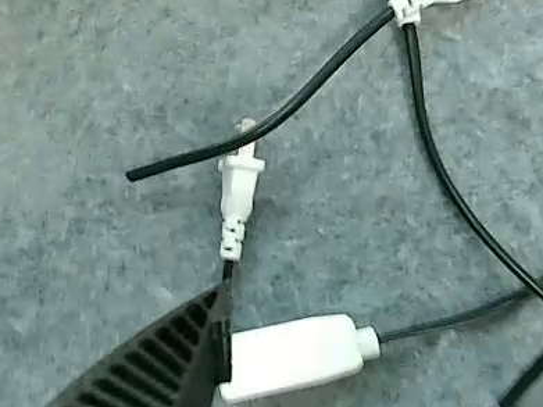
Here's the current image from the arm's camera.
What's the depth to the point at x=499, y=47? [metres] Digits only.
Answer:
0.248
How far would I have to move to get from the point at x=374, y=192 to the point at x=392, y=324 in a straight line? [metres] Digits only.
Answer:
0.051
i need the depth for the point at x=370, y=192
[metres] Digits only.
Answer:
0.244
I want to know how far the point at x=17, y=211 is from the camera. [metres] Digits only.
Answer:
0.264
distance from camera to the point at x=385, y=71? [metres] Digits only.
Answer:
0.253
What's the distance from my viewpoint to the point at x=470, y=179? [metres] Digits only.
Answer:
0.239
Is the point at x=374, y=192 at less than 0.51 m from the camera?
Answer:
yep
